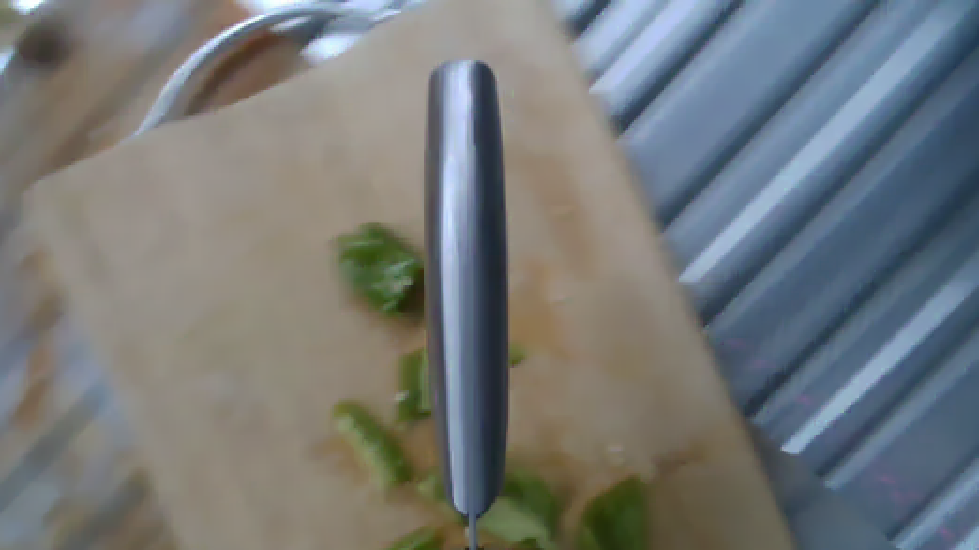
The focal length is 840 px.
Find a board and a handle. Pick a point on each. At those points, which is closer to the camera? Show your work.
Board: at (190, 224), depth ≈ 34.6 cm
Handle: at (466, 168), depth ≈ 15.3 cm
Depths: 15.3 < 34.6
Answer: handle
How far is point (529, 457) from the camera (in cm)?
34.4
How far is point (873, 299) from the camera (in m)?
0.351
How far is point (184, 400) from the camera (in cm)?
35.2
